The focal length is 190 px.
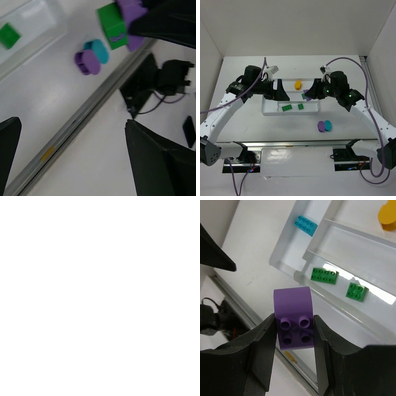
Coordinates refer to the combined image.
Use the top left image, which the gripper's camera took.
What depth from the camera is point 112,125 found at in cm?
53.9

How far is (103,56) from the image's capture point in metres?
0.46

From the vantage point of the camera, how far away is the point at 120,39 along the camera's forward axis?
197 millimetres

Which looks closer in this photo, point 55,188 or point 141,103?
point 55,188

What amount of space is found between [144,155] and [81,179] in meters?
0.41

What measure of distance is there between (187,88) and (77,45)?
284mm

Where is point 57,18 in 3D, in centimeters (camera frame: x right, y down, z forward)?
(-8.1, -16.1, 38.5)

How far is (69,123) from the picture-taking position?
0.44m

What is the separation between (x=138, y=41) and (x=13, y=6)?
0.25 m

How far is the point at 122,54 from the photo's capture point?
558 millimetres

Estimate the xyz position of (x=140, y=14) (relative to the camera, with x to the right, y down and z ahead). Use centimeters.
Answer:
(3.9, -7.6, 18.2)

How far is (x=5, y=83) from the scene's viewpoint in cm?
33.6

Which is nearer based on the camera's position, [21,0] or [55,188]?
[21,0]

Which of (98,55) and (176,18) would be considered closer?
(176,18)

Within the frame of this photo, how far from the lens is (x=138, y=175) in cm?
12.0

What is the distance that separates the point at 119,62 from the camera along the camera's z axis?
1.810 feet

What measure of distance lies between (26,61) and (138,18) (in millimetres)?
224
